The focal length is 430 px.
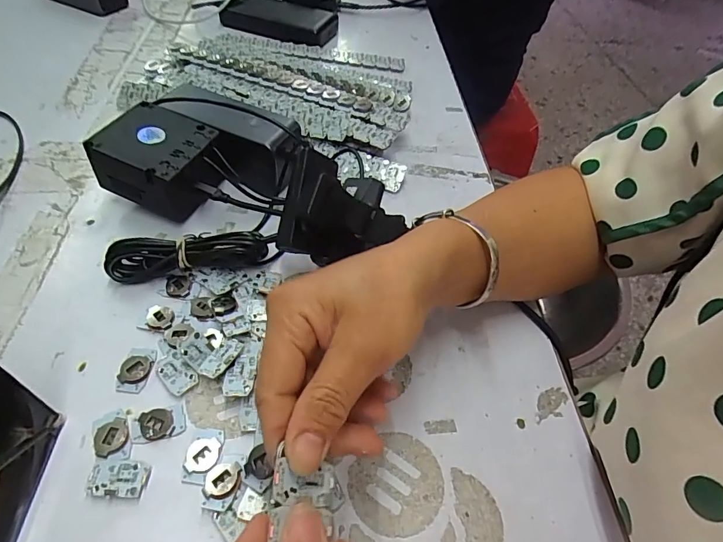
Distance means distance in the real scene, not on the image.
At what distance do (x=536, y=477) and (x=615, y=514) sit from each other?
45 millimetres

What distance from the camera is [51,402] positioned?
0.259 m

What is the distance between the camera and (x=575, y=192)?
307mm

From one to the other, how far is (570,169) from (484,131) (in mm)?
664

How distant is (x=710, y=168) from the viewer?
0.768 ft

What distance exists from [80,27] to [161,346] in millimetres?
560

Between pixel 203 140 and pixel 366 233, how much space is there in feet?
0.541

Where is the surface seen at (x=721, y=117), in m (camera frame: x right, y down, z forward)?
(0.190, -0.081, 0.228)

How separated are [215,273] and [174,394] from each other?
0.310 feet

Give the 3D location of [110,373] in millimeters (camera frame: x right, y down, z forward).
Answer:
(-161, 66, 274)

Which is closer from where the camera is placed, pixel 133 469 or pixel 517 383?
pixel 133 469

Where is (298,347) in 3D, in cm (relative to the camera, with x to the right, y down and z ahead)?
(-2.9, 3.5, 19.5)

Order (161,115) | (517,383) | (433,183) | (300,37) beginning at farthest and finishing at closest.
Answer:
(300,37) > (433,183) > (161,115) > (517,383)

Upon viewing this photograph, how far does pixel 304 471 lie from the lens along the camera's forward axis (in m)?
0.177

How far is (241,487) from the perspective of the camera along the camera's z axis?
0.235 meters

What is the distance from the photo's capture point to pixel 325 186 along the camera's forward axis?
28.1cm

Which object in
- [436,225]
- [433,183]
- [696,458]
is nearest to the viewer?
[696,458]

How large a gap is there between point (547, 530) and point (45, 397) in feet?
0.998

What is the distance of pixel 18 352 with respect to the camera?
278mm

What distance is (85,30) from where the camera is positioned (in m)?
0.585

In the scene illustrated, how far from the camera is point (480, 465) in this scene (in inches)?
10.14

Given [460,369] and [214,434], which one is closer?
[214,434]

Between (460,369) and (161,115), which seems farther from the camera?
(161,115)
